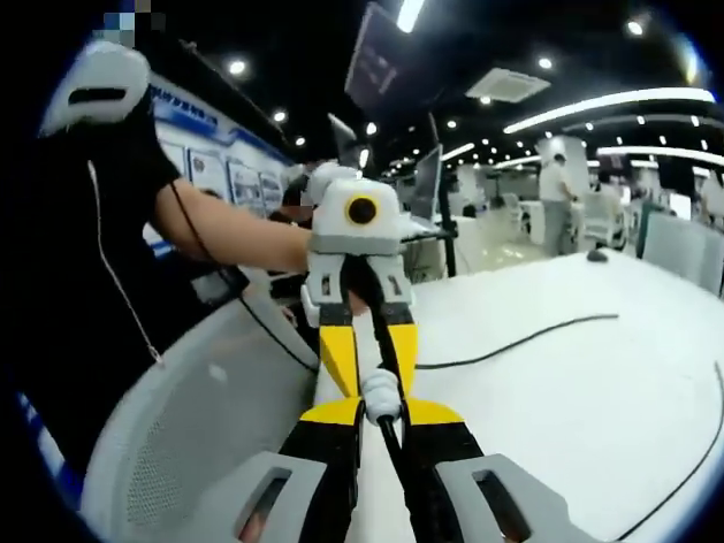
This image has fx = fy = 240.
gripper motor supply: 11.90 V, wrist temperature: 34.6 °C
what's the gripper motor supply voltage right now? the gripper motor supply is at 11.90 V.
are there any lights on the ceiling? yes, there are several
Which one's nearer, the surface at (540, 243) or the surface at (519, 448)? Of the surface at (540, 243) and the surface at (519, 448), the lower depth value goes to the surface at (519, 448).
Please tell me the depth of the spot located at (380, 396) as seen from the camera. From the viewpoint of this photo, the spot located at (380, 396) is 4.1 in away.
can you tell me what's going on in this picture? a gripper with yellow and black jaws holds a ribbed white piece with a black cable coming out of it, facing another similar gripper over a white table in a busy office-like room.
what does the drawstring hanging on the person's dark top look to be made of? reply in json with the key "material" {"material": "fabric"}
